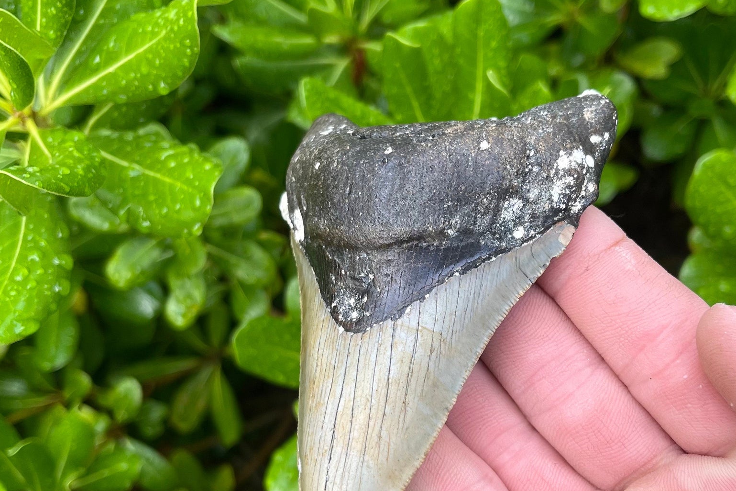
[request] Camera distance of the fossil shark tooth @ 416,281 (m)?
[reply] Estimated at 0.248 meters.
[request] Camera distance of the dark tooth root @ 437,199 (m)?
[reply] Estimated at 0.243 meters.
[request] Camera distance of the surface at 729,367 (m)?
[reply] Estimated at 0.228 meters.
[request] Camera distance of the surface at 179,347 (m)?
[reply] Estimated at 0.340 meters.
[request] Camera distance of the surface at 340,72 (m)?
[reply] Estimated at 0.291 meters.
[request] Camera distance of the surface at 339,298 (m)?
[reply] Estimated at 0.250 meters.
